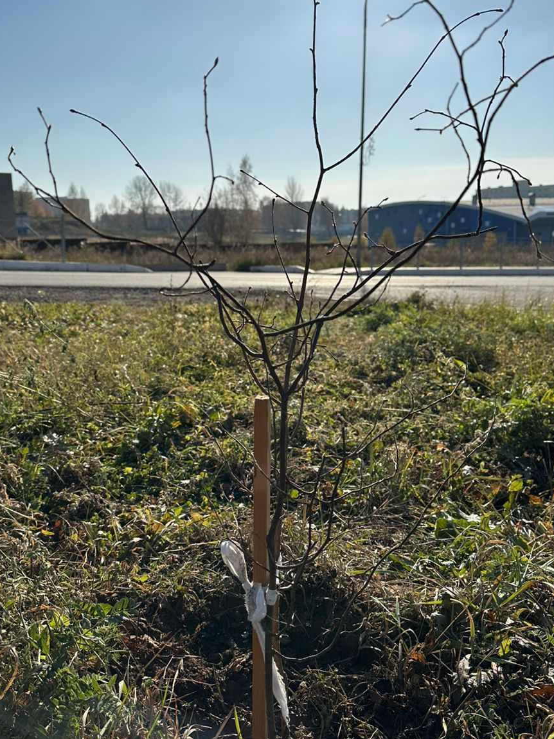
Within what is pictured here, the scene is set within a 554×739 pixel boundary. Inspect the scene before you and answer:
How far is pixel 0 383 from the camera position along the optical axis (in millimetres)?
4666

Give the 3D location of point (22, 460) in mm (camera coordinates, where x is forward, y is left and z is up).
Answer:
(3592, 1344, -481)

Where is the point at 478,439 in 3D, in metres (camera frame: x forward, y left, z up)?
(3.55, -1.03, -0.36)

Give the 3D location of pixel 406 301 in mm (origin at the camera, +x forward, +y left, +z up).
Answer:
(8714, -1648, 872)

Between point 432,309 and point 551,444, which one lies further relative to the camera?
point 432,309

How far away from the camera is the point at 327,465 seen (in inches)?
150

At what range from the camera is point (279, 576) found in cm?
213

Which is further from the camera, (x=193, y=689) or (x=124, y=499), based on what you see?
(x=124, y=499)

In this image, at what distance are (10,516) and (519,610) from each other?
218cm

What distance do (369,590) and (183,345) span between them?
11.7 feet

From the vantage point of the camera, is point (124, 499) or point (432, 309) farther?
point (432, 309)

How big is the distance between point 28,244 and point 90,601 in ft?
91.0

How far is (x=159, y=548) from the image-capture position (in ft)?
9.85

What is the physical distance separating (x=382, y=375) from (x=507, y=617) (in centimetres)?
295

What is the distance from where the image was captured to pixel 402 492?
3442 mm

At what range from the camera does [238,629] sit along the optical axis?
270 cm

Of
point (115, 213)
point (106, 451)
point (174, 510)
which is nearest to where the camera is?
point (174, 510)

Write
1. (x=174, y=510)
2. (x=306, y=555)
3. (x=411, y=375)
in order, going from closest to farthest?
(x=306, y=555)
(x=174, y=510)
(x=411, y=375)

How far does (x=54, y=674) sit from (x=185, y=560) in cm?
88

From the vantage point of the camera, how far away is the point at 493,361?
5.59 m

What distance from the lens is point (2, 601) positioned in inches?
94.0

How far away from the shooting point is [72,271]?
1814 centimetres

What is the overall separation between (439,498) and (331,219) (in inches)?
75.6
